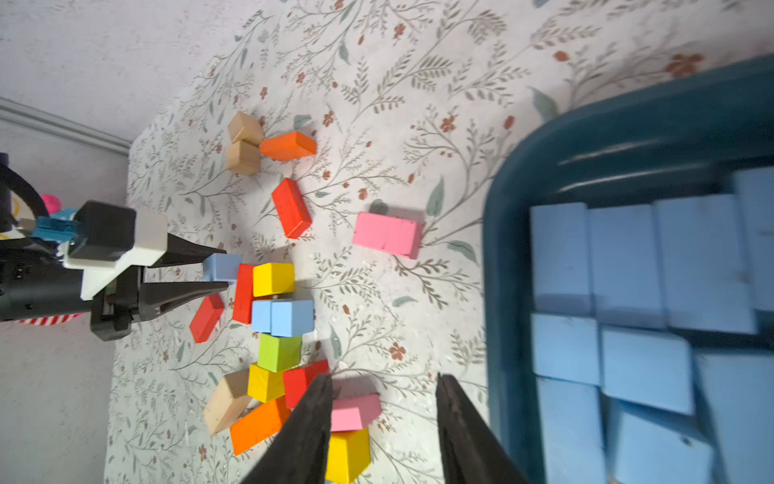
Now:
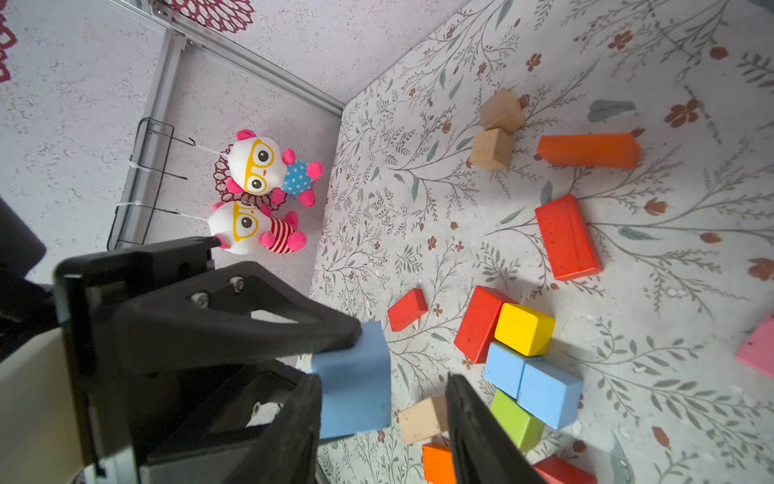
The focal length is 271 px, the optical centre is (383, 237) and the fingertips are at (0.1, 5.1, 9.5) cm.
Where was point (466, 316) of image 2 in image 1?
[237, 291]
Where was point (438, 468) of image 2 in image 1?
[243, 434]
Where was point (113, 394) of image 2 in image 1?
out of view
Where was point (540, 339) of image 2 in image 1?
[282, 281]
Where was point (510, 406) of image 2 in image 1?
[267, 339]
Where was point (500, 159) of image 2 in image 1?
[249, 163]
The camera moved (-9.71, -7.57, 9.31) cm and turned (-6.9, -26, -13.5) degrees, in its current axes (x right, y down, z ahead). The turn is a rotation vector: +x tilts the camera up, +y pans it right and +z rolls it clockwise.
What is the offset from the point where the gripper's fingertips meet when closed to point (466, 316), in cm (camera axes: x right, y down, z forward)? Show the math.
Same point in image 1: (237, 291)
Lens distortion: small
Corrected for the turn = (237, 291) rotated by (6.9, 26, 13.5) degrees = (368, 236)
Parallax in x = 368 - 466 = -98 px
Pixels from centre = 368 - 383 = -15 px
Depth = (focal length · move right - pixels from centre · move ahead) / parallax = (271 · (-9.71) - (-15) · 9.31) / (-98) = (-2631.41 - (-139.65)) / (-98) = -2491.76 / (-98) = 25.4 cm
Right of the camera ≈ 7.8 cm
Down from the camera ≈ 7.0 cm
Offset = (right, down, depth) - fingertips = (7.8, 7.0, 25.4) - (0.1, 5.1, 9.5) = (7.7, 1.9, 15.9) cm
Between the fingers? no
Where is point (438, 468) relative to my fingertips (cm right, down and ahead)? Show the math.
Same point in image 1: (243, 434)
Lens distortion: small
Corrected for the turn = (243, 434) rotated by (6.9, 26, 13.5) degrees = (350, 349)
Parallax in y = 349 - 468 = -119 px
Pixels from centre = 349 - 237 = 112 px
Depth = (focal length · move down - pixels from centre · move ahead) / parallax = (271 · (-7.57) - 112 · 9.31) / (-119) = (-2051.47 - 1042.72) / (-119) = -3094.19 / (-119) = 26.0 cm
Right of the camera ≈ 5.2 cm
Down from the camera ≈ 20.8 cm
Offset = (right, down, depth) - fingertips = (5.2, 20.8, 26.0) - (0.1, 5.1, 9.5) = (5.1, 15.7, 16.5) cm
Between the fingers? no
